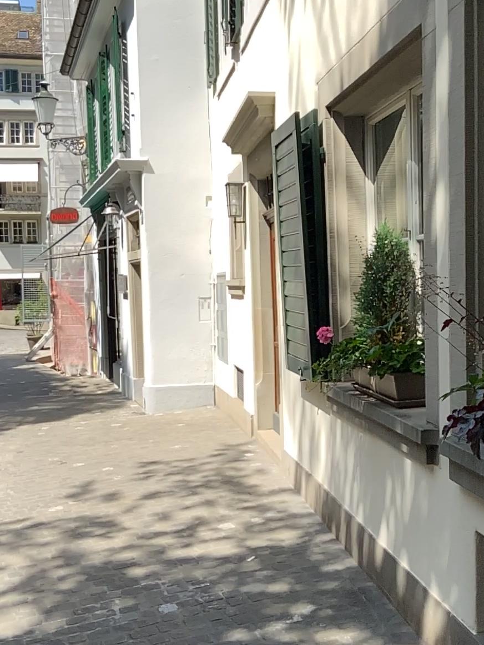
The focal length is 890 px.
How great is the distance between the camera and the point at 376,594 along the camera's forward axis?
3.98 meters

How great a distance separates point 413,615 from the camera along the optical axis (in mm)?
3599

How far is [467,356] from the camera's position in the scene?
290 centimetres

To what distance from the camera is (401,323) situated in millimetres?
3987

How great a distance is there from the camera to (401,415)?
11.8 feet

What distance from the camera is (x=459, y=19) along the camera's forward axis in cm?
296

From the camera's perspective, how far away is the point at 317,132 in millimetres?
4991

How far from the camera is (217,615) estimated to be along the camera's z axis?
12.8 feet
